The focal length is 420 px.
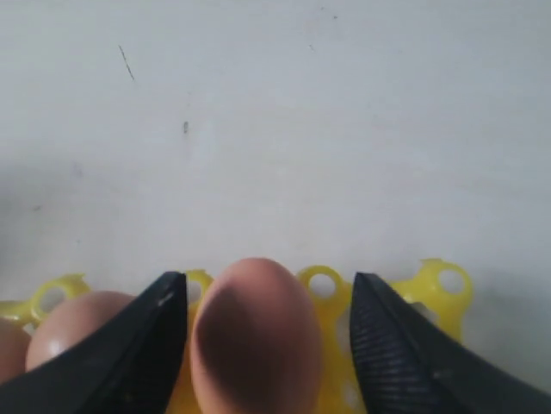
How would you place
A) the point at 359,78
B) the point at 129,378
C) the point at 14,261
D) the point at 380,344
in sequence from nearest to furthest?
the point at 129,378 → the point at 380,344 → the point at 14,261 → the point at 359,78

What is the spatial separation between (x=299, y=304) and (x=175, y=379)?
36 mm

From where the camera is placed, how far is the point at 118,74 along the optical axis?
245 millimetres

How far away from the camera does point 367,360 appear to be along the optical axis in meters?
0.104

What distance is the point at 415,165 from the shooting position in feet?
0.726

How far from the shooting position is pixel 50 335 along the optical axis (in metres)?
0.121

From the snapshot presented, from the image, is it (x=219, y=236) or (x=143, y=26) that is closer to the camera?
(x=219, y=236)

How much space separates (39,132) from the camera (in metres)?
0.229

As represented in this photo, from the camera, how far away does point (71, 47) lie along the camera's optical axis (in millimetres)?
253

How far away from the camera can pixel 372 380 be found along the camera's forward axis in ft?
0.330

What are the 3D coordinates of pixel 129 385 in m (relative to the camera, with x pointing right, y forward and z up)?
(-0.025, 0.074, -0.034)

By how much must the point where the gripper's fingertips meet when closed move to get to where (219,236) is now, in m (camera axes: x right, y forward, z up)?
(-0.026, 0.085, 0.009)

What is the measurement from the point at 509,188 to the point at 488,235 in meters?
0.029

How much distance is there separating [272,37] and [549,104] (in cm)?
16.1

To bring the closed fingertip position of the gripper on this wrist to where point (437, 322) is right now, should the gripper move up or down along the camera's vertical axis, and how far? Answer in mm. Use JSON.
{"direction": "down", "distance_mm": 26}

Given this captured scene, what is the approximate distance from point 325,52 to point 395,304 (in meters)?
0.189

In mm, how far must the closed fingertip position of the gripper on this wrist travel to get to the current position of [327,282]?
81

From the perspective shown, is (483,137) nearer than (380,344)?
No

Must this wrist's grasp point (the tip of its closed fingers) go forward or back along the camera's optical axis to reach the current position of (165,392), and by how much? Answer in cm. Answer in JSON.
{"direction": "back", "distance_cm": 2.1}

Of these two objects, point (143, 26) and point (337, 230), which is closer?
point (337, 230)

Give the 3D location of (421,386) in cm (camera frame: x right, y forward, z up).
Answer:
(2.5, 7.2, -3.3)

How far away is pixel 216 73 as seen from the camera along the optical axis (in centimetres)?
24.6

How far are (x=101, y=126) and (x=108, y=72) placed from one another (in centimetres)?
3.6

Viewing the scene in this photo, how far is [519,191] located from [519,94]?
60mm

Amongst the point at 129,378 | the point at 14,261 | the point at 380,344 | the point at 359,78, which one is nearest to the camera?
the point at 129,378

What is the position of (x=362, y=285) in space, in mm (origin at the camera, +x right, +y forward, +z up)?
(22, 109, -25)

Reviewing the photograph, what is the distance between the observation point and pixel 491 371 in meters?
0.073
